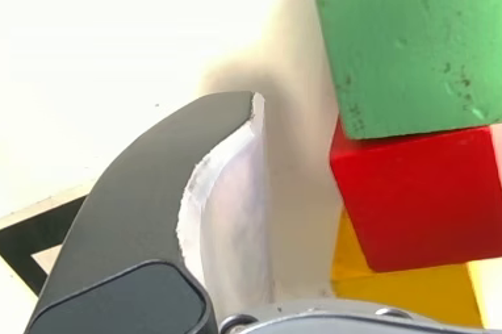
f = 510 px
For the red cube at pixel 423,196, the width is 0.039 metres.
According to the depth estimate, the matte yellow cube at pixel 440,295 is 0.148 metres from the camera.
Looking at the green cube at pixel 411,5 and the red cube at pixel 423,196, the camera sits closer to the green cube.
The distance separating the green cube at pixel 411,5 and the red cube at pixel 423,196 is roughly 0.049 metres.
